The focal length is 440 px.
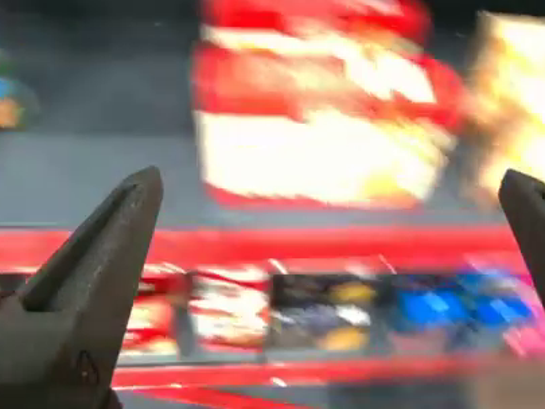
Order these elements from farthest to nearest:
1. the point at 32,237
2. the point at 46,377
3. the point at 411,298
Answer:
the point at 411,298, the point at 32,237, the point at 46,377

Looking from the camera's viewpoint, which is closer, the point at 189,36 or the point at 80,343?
the point at 80,343

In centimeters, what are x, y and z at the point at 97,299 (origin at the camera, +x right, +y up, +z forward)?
(-3.2, -1.8, 8.4)

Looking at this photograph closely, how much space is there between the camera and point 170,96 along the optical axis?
55.7 centimetres

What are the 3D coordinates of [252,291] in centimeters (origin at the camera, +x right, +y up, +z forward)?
(-3.1, -14.3, 73.2)

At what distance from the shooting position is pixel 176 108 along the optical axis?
0.546 m

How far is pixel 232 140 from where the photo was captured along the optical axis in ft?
1.238

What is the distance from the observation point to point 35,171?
0.470 metres

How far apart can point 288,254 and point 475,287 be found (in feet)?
1.690

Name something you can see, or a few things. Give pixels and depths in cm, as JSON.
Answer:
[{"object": "red cracker boxes", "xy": [319, 121], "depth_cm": 36.4}]

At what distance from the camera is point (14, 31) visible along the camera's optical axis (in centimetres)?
57.2

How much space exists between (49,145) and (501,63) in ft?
1.629

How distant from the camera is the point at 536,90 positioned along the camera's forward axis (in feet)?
1.237

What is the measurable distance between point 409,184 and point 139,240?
37.0 cm

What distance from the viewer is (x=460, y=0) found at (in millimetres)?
564

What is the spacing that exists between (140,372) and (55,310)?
788mm

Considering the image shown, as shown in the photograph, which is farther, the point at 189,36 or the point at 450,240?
the point at 189,36

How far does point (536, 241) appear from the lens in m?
0.101
